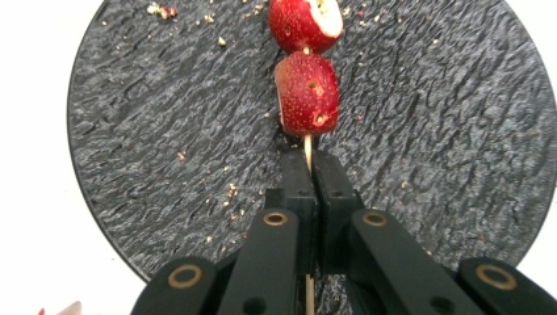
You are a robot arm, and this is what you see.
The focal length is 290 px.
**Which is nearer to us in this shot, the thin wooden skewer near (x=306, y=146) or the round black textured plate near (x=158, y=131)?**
The thin wooden skewer

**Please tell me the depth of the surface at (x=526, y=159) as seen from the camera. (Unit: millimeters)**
118 millimeters

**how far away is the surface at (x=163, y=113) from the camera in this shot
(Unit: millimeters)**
123 millimeters

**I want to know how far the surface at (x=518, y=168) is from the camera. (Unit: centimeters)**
11.7 centimeters

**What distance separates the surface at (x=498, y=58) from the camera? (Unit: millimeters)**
135 millimeters

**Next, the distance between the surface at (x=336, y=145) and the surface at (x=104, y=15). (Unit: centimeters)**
12.0 centimeters

